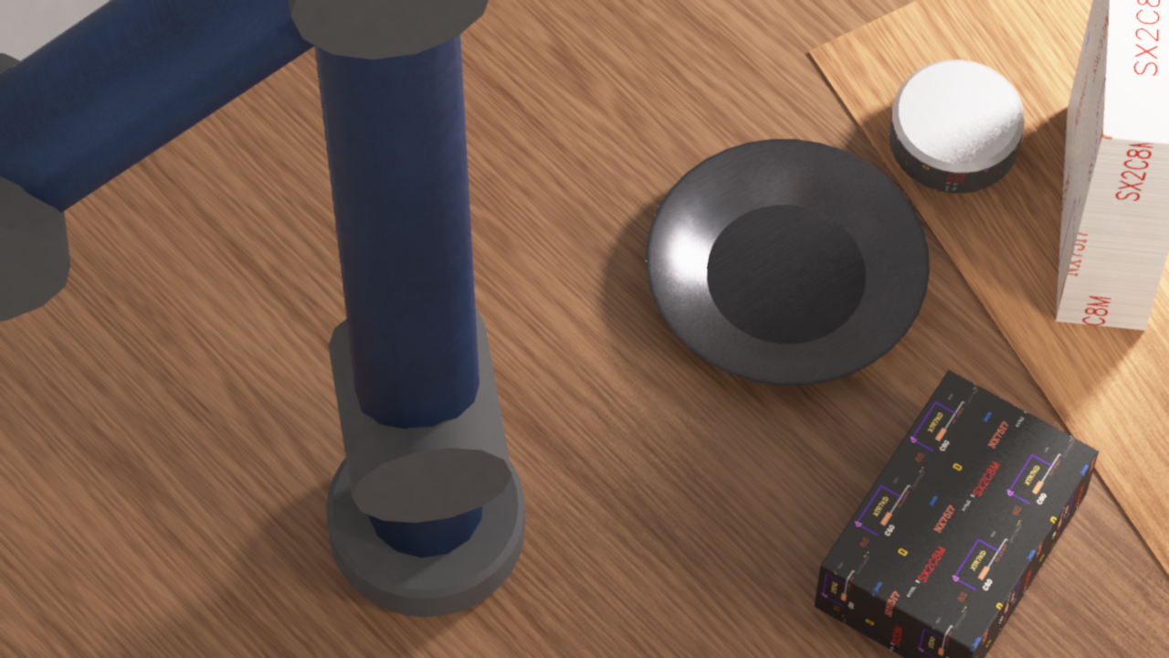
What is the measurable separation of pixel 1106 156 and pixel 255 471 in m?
0.56

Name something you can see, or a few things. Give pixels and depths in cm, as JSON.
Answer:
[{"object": "box", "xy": [955, 525], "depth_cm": 220.7}]

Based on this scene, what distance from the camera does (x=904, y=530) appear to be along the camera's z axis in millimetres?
2205

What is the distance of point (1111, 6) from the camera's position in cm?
218.9

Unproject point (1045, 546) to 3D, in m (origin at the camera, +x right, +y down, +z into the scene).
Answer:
(0.277, 0.131, 2.229)

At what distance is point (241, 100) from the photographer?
95.11 inches

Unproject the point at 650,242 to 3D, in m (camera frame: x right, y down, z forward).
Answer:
(0.042, -0.054, 2.343)

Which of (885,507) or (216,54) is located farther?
(885,507)

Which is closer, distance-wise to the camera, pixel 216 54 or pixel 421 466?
pixel 216 54

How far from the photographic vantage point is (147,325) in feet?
7.66

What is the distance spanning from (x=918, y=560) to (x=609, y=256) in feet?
1.01

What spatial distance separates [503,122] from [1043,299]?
0.37m

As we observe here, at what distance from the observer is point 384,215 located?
186.5 centimetres

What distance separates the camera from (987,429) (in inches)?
88.11

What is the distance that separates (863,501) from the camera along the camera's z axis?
221.4cm

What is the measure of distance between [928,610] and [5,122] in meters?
0.71

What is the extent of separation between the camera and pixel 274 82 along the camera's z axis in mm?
2423

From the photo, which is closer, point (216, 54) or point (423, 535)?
point (216, 54)
